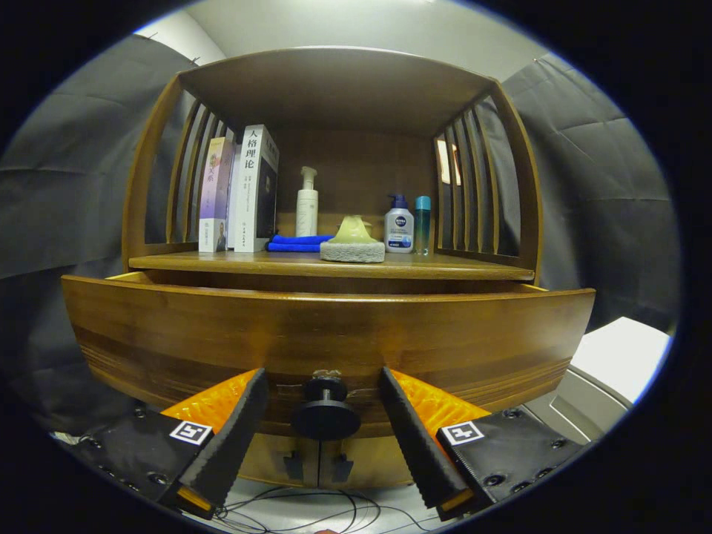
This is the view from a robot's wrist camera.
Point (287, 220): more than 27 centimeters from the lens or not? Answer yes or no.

Yes

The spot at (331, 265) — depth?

24.0 centimeters

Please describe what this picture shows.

A two-fingered gripper with orange and black fingers is in front of a wooden cabinet with a slightly open drawer, and books, bottles and a blue cloth sit on the shelf above.

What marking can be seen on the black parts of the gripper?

Each side has a small square black-and-white marker on it.

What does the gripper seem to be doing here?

Opening or closing a drawer

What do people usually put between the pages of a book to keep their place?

A bookmark

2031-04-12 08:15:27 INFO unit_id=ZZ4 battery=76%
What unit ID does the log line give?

ZZ4

